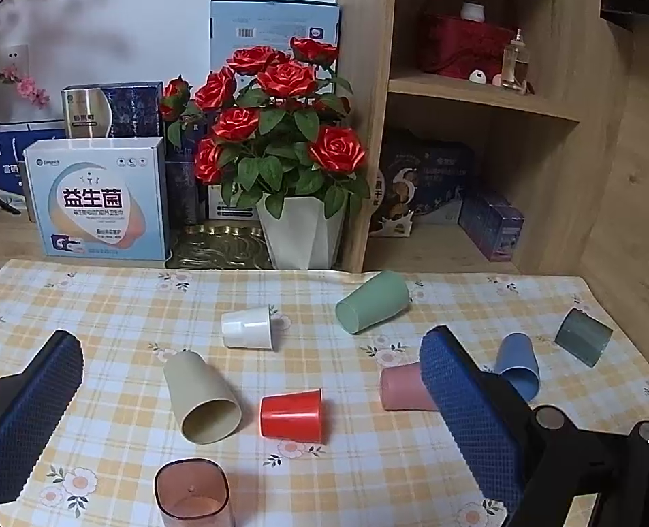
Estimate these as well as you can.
Operator: How distant is the spot at pixel [70, 143] from the spot at pixel [272, 30], in mm? No need to be exact.
Robot: About 472 mm
Operator: The spot at pixel [298, 132] and the spot at pixel [272, 30]: which of them is farther from the lens?
Robot: The spot at pixel [272, 30]
Operator: What depth does the camera see the spot at pixel [70, 143] at, in mm? No need to be exact.
Robot: About 662 mm
